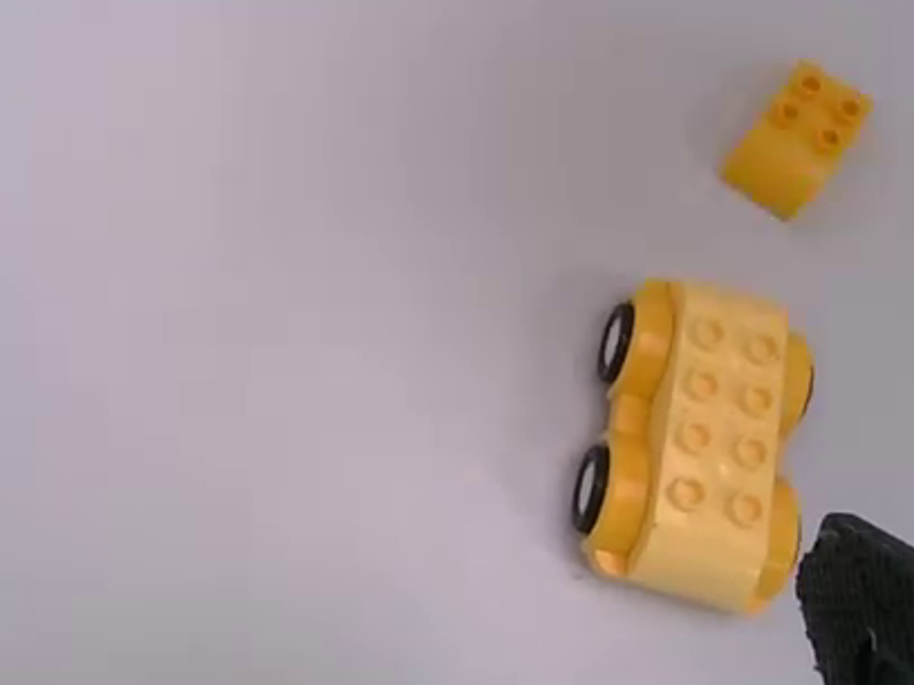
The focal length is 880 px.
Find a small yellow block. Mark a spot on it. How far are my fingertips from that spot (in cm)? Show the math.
Where the fingertips would meet: pixel (382, 563), depth ≈ 9.5 cm
Small yellow block: pixel (796, 139), depth ≈ 31.0 cm
Forward = object depth − fingertip depth = 31.0 − 9.5 = 21.5 cm
Right of the fingertips ≈ 14.9 cm
Down from the fingertips ≈ -7.2 cm
Distance = √(forward² + right² + down²) = √(21.5² + 14.9² + (-7.2)²) = 27.1 cm
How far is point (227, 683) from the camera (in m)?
0.253
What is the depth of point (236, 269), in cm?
30.4
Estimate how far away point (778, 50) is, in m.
0.352
